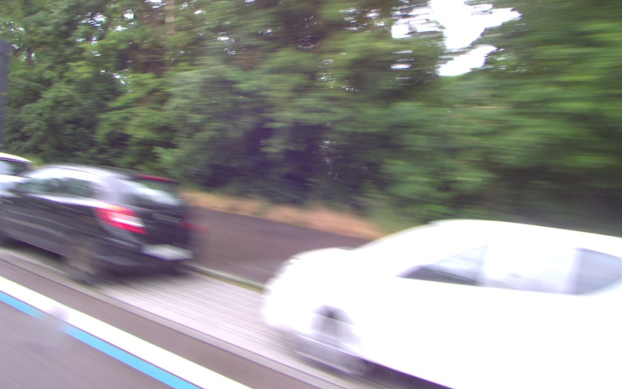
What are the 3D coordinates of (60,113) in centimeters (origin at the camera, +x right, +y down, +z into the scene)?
(-1129, -352, 1748)

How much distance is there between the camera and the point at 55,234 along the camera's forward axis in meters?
5.15

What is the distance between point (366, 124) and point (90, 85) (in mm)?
14956

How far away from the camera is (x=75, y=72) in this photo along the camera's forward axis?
17.4 meters

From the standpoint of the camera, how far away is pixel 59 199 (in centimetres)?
530

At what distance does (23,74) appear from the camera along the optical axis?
23.1 m

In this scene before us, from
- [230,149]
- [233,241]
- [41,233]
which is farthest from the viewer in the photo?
[230,149]

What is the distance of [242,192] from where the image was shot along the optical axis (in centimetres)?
1396

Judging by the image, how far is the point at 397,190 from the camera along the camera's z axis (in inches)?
430

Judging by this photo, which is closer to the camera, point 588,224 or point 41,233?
point 41,233

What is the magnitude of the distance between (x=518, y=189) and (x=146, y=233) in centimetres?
1100

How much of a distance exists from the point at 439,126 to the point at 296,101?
3.80 metres

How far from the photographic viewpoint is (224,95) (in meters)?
11.2

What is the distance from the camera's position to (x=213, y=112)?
1163cm

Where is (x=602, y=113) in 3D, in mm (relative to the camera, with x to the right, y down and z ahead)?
(5049, -1354, 7283)

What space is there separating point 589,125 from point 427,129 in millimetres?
3479

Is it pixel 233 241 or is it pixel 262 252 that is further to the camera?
pixel 233 241

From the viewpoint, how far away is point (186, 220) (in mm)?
5643

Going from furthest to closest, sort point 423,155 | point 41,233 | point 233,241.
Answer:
point 423,155, point 233,241, point 41,233

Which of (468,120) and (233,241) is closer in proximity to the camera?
(233,241)

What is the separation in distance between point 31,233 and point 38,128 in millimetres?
16566

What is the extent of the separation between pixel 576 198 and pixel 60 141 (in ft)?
67.4

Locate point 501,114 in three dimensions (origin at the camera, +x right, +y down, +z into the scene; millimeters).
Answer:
(4298, -1743, 9337)
